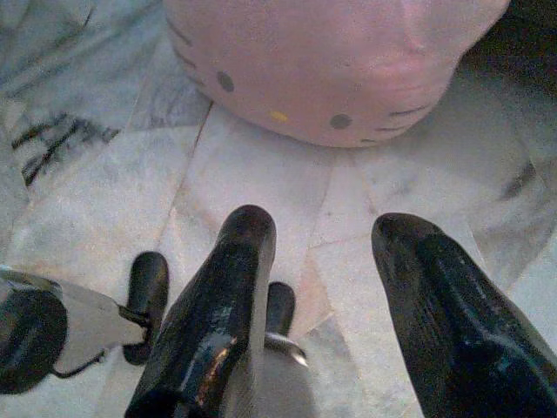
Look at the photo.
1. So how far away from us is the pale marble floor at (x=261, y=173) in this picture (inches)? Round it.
26
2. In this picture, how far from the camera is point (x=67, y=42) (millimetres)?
708
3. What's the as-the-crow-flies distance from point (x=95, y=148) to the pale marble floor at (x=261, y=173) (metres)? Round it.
0.32
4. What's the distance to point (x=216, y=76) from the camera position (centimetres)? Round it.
53
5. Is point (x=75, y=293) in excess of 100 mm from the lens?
Yes.
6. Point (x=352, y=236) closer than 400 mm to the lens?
No.
